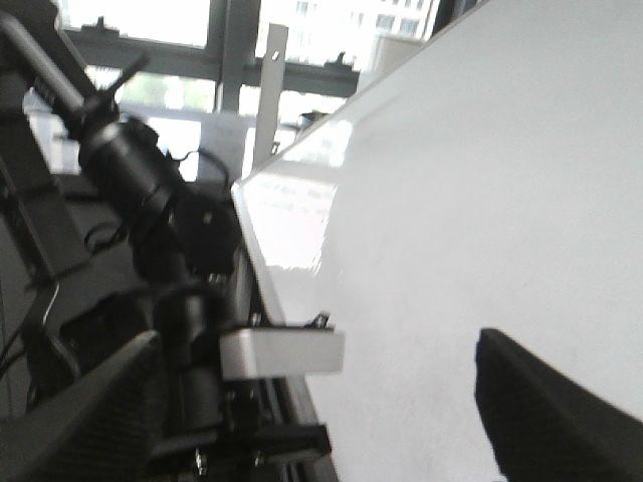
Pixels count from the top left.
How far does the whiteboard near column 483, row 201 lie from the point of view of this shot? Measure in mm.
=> ~510 millimeters.
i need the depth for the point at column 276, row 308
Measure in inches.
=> ~23.6 inches.
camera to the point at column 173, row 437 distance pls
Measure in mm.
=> ~260 millimeters.
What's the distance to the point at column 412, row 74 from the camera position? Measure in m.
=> ~0.801 meters.
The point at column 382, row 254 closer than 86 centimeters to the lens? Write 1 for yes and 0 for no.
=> 1
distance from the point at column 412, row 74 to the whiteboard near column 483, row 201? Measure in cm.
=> ~36.7 centimeters.
